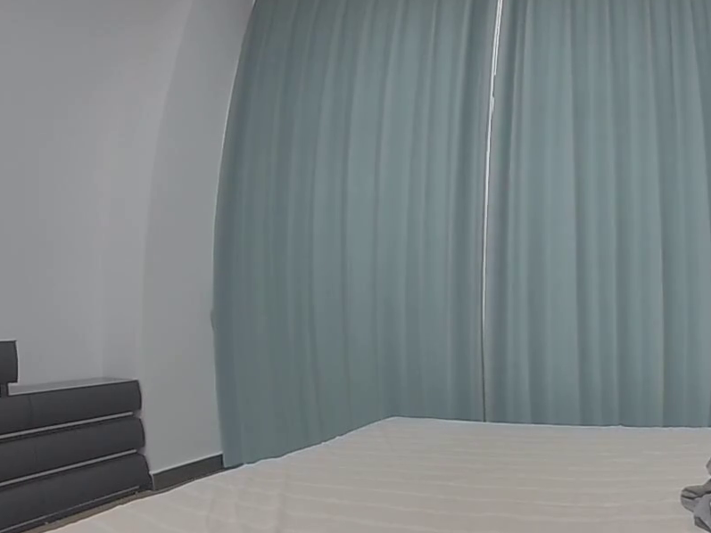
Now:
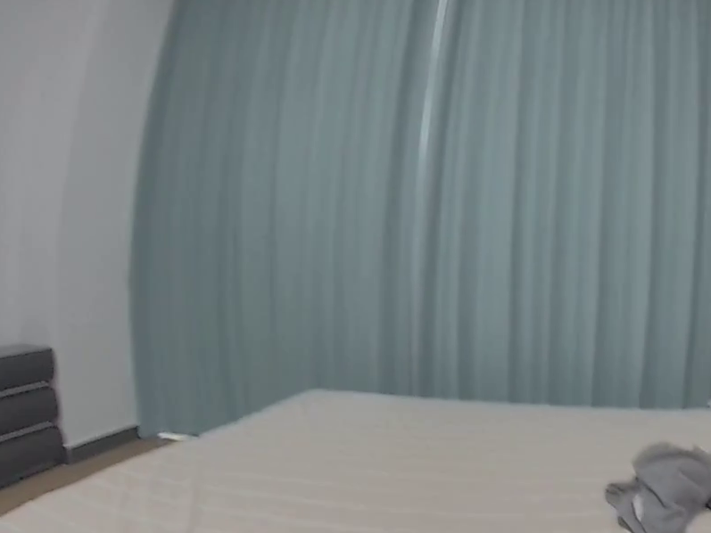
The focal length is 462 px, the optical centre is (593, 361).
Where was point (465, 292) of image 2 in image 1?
[534, 320]
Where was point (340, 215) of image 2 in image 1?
[411, 252]
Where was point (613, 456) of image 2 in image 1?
[689, 466]
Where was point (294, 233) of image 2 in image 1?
[369, 271]
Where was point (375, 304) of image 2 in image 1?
[447, 335]
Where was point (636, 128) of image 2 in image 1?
[690, 152]
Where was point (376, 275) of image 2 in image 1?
[448, 308]
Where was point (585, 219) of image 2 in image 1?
[647, 244]
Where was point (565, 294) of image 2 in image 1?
[631, 318]
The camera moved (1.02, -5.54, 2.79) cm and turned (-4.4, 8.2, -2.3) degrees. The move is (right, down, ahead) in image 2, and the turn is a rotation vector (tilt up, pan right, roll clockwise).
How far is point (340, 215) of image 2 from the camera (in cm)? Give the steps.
In image 1: (411, 252)
Lens distortion: too large to triangulate
Depth by eye: about 179.5 cm
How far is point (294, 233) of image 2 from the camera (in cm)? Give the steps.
In image 1: (369, 271)
Lens distortion: too large to triangulate
Depth by eye: about 178.9 cm
